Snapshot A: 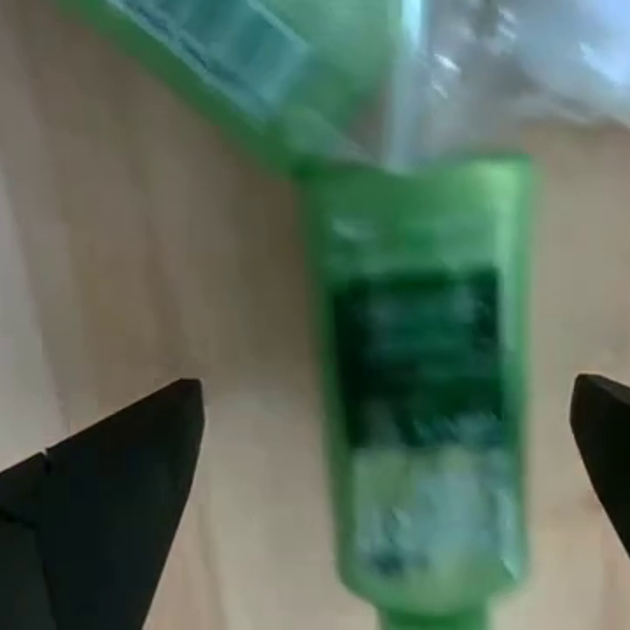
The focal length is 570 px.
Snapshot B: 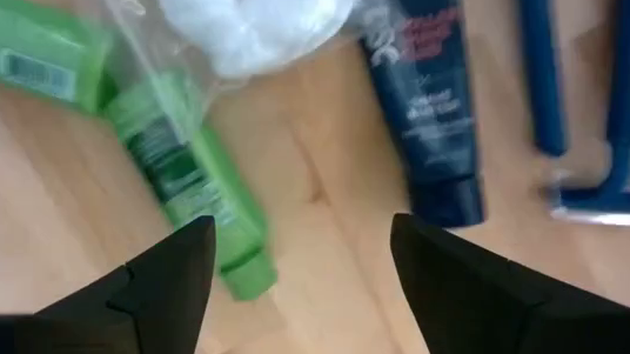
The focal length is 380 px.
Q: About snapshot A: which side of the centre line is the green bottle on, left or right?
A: Right.
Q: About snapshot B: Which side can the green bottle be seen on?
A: Left.
